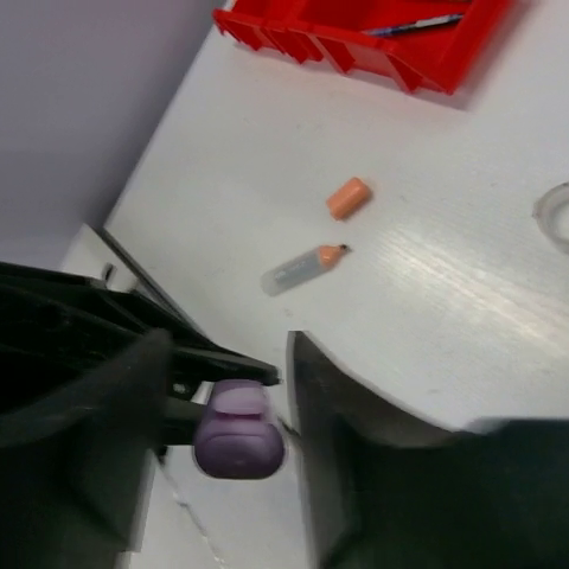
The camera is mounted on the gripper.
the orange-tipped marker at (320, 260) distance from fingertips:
32.7 cm
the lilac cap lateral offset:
right by 0.5 cm
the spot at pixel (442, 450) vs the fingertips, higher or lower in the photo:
lower
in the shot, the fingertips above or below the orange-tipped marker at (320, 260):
below
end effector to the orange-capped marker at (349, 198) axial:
27.4 cm
